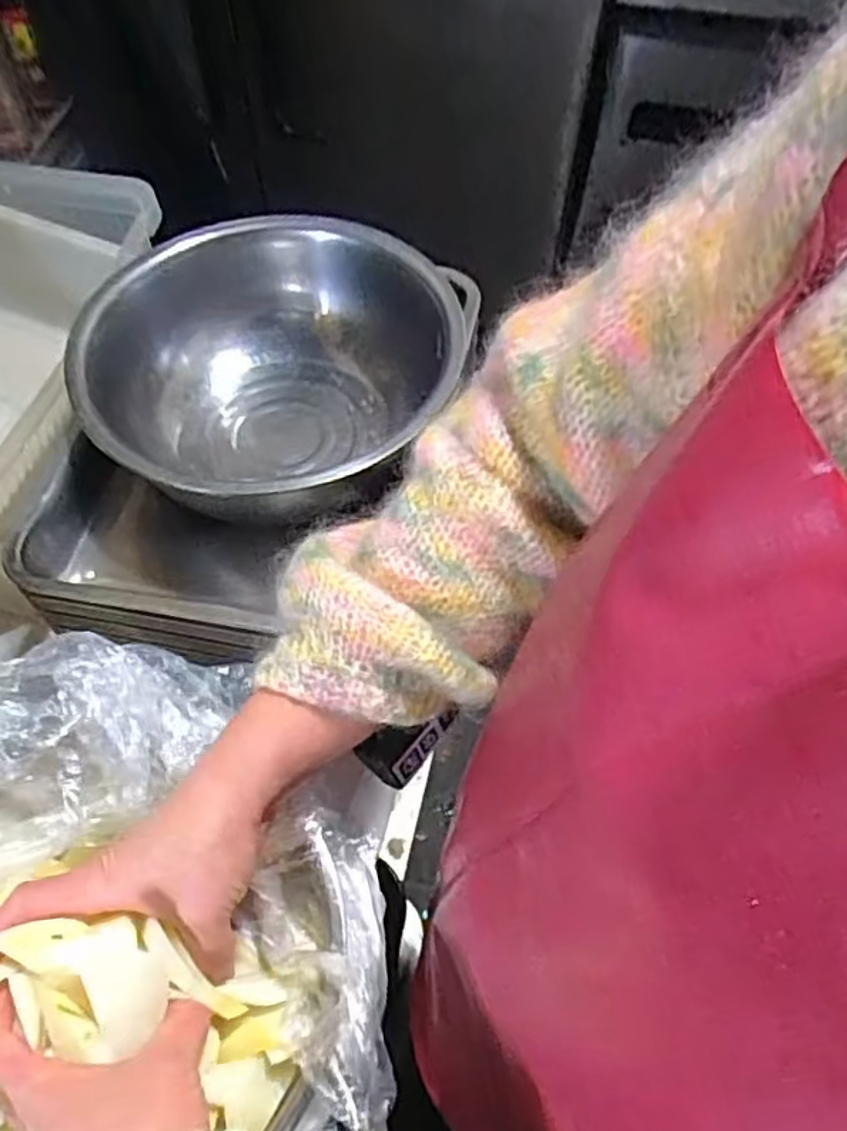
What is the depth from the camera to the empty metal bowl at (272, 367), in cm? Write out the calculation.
Edge pixels: (64, 367), (468, 367)
True size across the line of sight ≈ 32.0 cm
Apparent size = 468 - 64 = 404 px
Focal length ≈ 800 px
Distance from the camera = focal length · true size / apparent size = 800 · 32.0 / 404 = 63.4 cm
